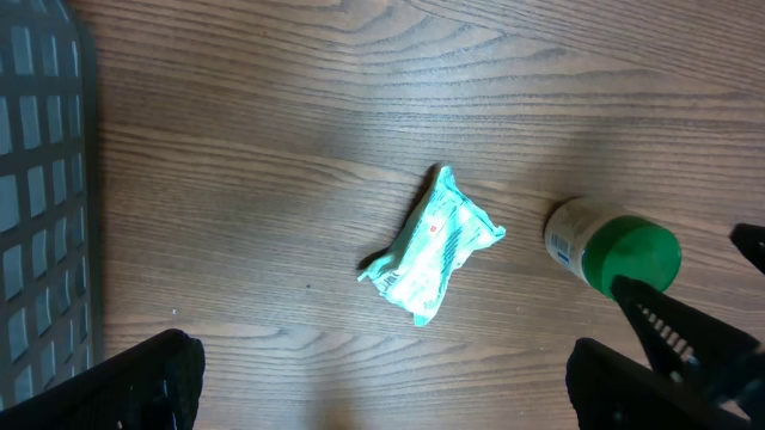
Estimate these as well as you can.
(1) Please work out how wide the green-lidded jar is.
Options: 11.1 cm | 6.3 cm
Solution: 6.3 cm
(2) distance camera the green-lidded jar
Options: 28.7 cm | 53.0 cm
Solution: 28.7 cm
